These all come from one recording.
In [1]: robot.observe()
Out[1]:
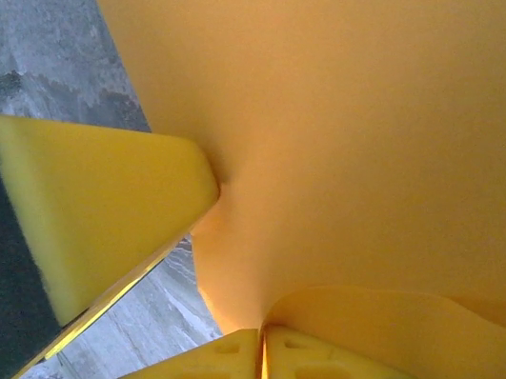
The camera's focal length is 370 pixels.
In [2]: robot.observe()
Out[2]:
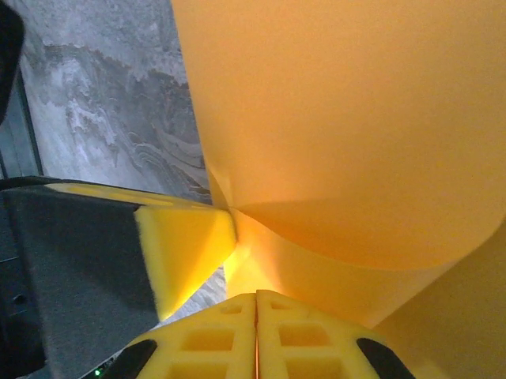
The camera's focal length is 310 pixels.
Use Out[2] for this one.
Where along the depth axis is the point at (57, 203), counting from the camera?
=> Roughly 0.082 meters
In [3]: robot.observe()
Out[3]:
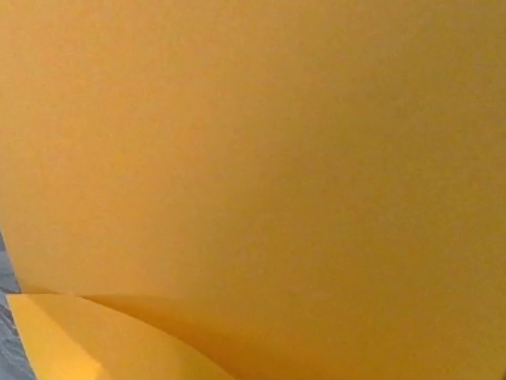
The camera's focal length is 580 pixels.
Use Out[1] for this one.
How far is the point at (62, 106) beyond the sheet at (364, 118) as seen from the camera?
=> Roughly 0.103 meters
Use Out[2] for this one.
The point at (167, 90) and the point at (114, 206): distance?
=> Roughly 0.064 meters
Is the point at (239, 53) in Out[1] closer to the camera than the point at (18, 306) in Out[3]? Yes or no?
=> Yes
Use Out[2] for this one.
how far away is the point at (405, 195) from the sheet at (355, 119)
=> Roughly 0.021 meters
